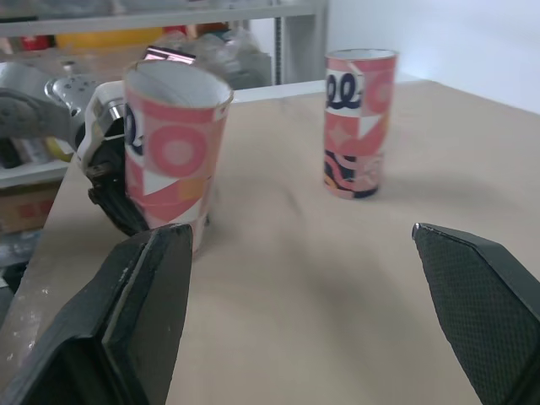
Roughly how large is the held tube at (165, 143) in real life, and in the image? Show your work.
Actual size ≈ 12.4 cm
Edge pixels: (148, 225), (184, 62)
Size in the image = √((184 - 148)² + (225 - 62)²) = 167 px
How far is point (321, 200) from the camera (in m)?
0.362
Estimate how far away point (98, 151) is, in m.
0.271
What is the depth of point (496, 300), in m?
0.066
